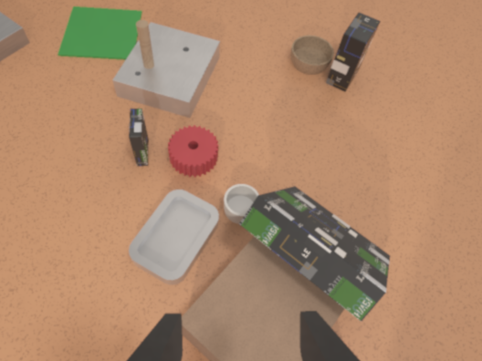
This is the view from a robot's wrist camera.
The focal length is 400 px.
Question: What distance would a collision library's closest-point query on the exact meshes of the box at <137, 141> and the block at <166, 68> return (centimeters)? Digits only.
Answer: 4.6

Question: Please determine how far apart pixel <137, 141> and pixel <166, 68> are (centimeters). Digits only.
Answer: 12.2

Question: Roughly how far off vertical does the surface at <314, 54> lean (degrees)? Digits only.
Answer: 90

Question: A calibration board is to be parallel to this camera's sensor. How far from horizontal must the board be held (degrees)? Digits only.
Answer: 31

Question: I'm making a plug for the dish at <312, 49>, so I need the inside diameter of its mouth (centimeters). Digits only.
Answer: 5.1

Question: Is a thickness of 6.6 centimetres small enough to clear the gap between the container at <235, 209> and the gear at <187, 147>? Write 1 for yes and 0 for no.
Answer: 0

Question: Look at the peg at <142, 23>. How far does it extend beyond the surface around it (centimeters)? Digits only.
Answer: 5.8

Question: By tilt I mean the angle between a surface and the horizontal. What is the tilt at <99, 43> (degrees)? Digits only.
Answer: 0

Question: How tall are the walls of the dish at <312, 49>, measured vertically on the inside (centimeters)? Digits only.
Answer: 1.6

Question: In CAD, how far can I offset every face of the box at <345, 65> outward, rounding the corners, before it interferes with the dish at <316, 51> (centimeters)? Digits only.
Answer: 0.7

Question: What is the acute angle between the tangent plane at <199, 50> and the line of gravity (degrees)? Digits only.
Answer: 90

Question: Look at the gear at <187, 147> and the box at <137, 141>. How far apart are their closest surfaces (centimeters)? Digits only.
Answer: 2.3

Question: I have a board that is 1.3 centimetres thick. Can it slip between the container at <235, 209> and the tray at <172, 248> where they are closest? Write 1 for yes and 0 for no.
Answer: 0

